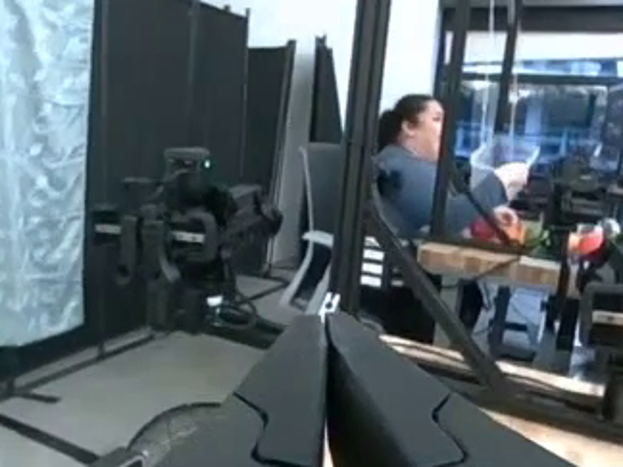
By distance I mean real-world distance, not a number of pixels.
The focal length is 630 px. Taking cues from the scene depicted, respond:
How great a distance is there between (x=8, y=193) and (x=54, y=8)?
801mm

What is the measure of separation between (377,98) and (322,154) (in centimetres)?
170.3

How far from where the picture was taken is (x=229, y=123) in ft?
12.25

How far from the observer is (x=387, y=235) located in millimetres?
821

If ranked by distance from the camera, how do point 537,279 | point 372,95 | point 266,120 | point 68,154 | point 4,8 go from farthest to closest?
point 266,120, point 68,154, point 4,8, point 537,279, point 372,95

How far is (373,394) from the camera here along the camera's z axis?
78 millimetres

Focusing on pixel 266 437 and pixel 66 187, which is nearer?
pixel 266 437

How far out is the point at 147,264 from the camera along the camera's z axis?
84.6 cm

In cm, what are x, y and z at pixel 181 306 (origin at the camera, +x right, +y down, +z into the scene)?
(-19.8, 11.1, 94.0)

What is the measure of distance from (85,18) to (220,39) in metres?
1.03

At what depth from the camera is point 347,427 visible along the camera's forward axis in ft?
0.29

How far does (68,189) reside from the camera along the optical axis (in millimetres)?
2662

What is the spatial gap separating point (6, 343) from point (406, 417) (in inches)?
105.91

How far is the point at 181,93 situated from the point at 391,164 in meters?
1.67

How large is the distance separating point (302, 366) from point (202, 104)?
11.587 ft

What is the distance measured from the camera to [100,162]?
282.6 cm

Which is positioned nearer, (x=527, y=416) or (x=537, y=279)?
(x=527, y=416)

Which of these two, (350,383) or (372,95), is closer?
(350,383)

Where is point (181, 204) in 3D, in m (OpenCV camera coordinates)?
(-0.183, -0.041, 0.873)

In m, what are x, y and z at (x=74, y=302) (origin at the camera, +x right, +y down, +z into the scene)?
(-1.070, 0.311, 2.755)

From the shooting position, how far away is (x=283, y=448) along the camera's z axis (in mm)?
63

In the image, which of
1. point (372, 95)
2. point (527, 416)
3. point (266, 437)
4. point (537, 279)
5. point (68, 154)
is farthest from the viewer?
point (68, 154)

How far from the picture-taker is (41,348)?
2.62 meters
